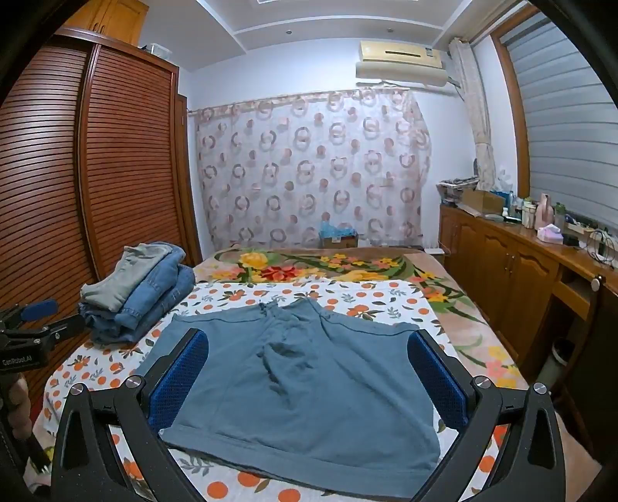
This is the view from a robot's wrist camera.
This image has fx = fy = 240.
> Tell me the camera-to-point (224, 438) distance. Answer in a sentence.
Point (224, 438) has a depth from the camera of 0.14 metres.
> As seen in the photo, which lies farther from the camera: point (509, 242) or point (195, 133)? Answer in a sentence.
In this photo, of point (509, 242) and point (195, 133), the more distant one is point (195, 133).
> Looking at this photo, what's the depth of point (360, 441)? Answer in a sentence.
Seen from the camera, point (360, 441) lies at a depth of 0.14 metres.
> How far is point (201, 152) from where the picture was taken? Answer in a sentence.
From the lens, point (201, 152) is about 2.12 metres away.
